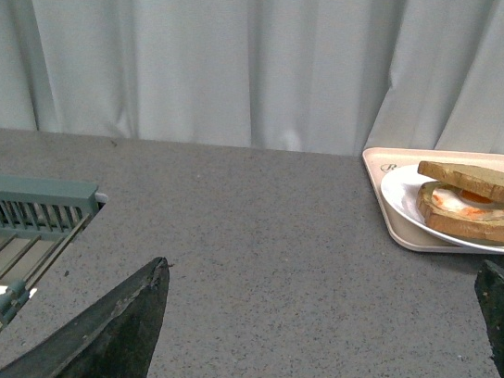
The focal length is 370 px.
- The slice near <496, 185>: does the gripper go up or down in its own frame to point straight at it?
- down
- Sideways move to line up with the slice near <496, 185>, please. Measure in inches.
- right 9.4 in
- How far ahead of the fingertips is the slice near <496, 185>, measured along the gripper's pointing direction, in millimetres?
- around 307 mm
